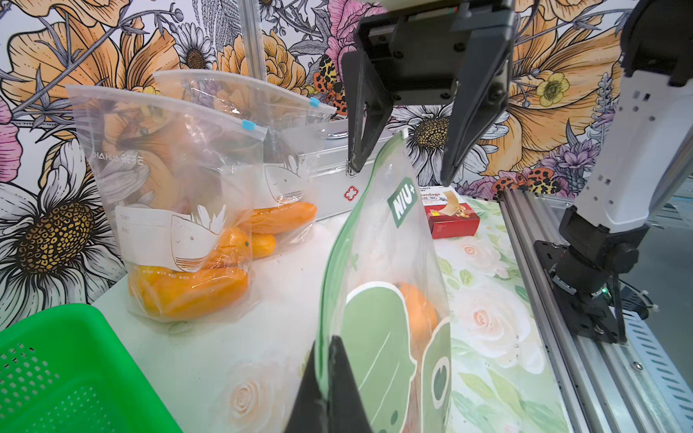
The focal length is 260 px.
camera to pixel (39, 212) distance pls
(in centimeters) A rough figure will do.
About 34 cm.

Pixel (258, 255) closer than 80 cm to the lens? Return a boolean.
True

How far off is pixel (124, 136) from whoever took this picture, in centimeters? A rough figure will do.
About 31 cm.

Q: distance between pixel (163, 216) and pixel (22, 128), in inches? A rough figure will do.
About 8 in.

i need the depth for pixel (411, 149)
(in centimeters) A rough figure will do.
About 77 cm.

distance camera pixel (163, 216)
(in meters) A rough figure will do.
About 0.33 m.

